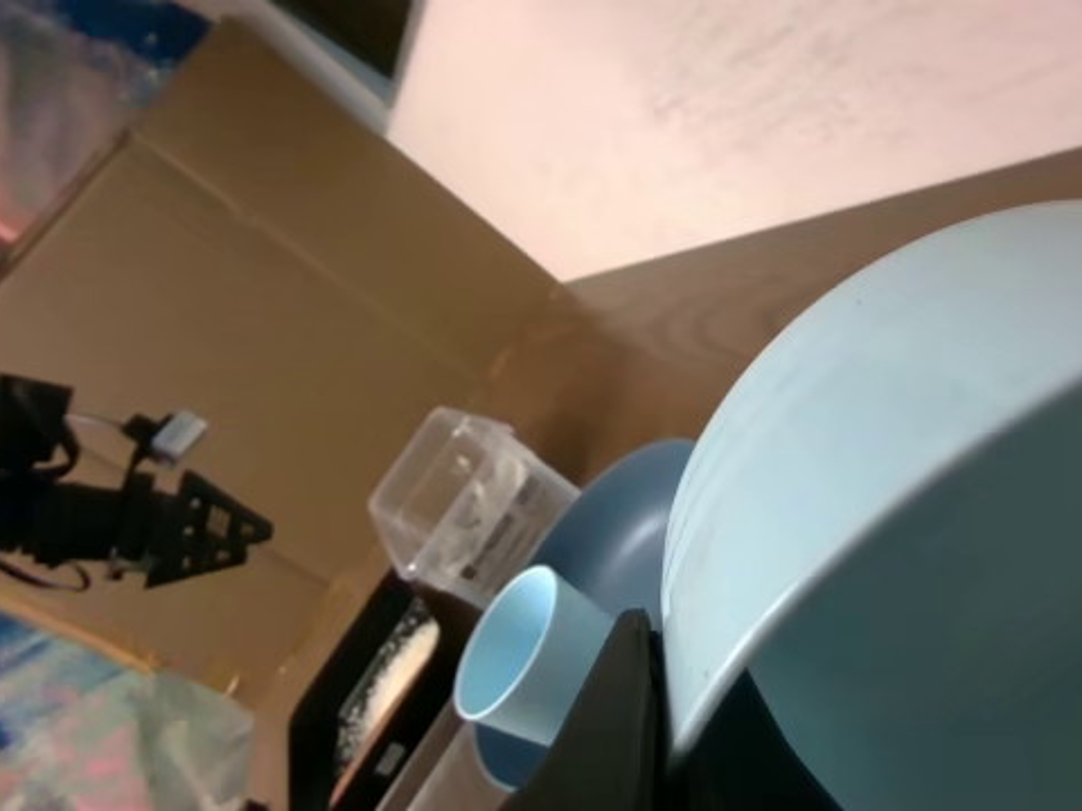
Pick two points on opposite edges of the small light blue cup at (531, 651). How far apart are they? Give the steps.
Actual span ≈ 6.8 cm
Opposite edges: (492, 726), (567, 584)
Span in the image = √((567 - 492)² + (726 - 584)²) = 161 px
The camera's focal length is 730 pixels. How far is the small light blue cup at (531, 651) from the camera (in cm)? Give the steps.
Distance from the camera = focal length · actual span / span in the image = 730 · 6.8 / 161 = 30.8 cm
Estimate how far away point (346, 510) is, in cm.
113.8
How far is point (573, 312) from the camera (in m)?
1.037
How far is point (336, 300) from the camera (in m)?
1.109
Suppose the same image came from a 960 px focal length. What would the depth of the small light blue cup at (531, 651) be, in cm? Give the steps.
Distance from the camera = focal length · actual span / span in the image = 960 · 6.8 / 161 = 40.5 cm
